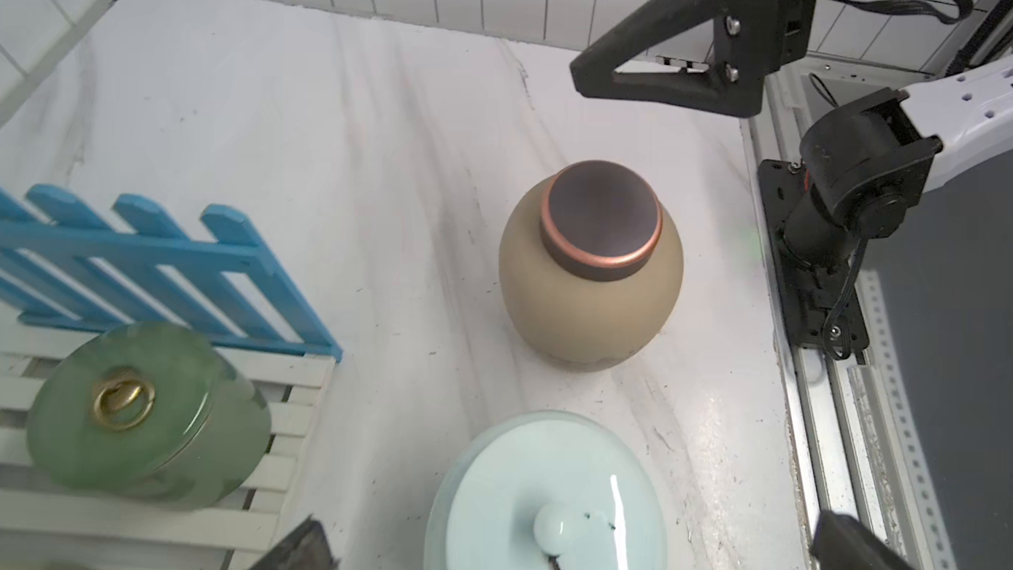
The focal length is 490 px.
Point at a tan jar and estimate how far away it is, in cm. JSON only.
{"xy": [592, 243], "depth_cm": 26.6}
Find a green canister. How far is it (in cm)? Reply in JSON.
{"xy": [149, 419], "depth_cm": 22.7}
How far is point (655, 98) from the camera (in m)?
0.197
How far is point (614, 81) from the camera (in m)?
0.195
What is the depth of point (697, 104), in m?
0.203
